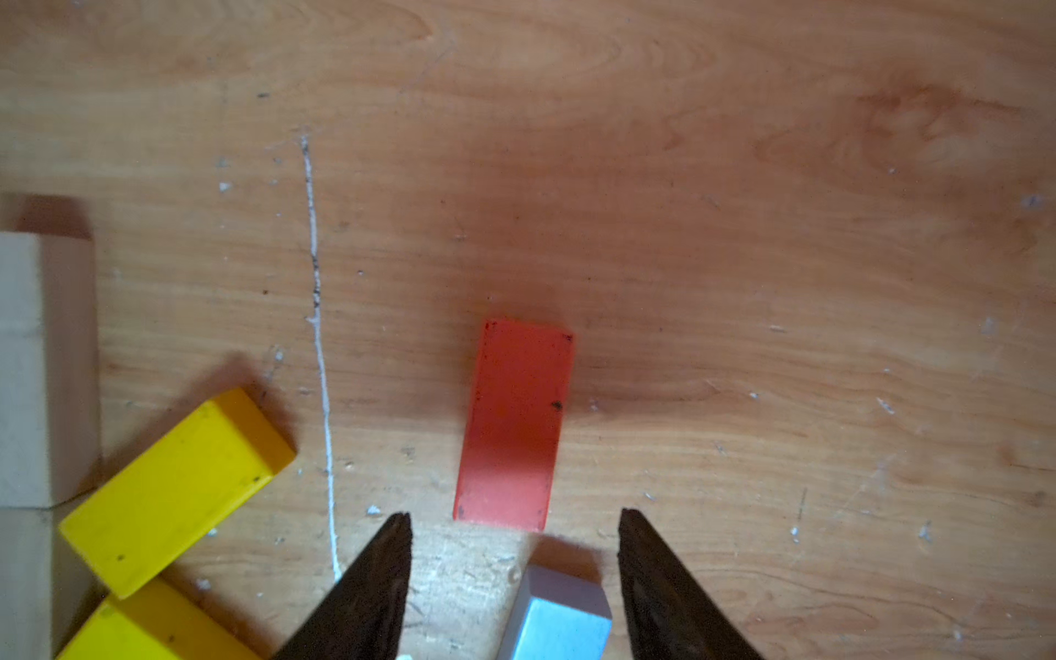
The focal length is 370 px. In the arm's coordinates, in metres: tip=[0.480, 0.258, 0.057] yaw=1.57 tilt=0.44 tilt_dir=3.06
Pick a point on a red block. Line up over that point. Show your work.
Red block: at (526, 353)
Going straight down, the gripper lands at: (516, 491)
Error right in the picture ≈ 0.002 m
Error up in the picture ≈ 0.041 m
Picture right, in the arm's axes = (cos(yaw), sin(yaw)) = (cos(1.57), sin(1.57)) = (0.001, 1.000)
Picture up, in the arm's axes = (-sin(yaw), cos(yaw)) = (-1.000, 0.001)
Move = error right × picture right + error up × picture up = 0.002 × (0.001, 1.000) + 0.041 × (-1.000, 0.001) = (-0.041, 0.002) m
New position = tip + move = (0.480, 0.258) + (-0.041, 0.002) = (0.439, 0.260) m
Length of the move = √((-0.041)² + 0.002²) = 0.041 m
Lined up before the move (within 0.02 m)? 0.041 ≥ 0.02, so no
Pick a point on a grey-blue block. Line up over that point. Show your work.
Grey-blue block: at (559, 626)
Going straight down, the gripper lands at: (516, 491)
Error right in the picture ≈ 0.014 m
Error up in the picture ≈ -0.042 m
Picture right, in the arm's axes = (cos(yaw), sin(yaw)) = (cos(1.57), sin(1.57)) = (0.001, 1.000)
Picture up, in the arm's axes = (-sin(yaw), cos(yaw)) = (-1.000, 0.001)
Move = error right × picture right + error up × picture up = 0.014 × (0.001, 1.000) + (-0.042) × (-1.000, 0.001) = (0.042, 0.014) m
New position = tip + move = (0.480, 0.258) + (0.042, 0.014) = (0.522, 0.272) m
Length of the move = √(0.042² + 0.014²) = 0.044 m
Lined up before the move (within 0.02 m)? 0.044 ≥ 0.02, so no
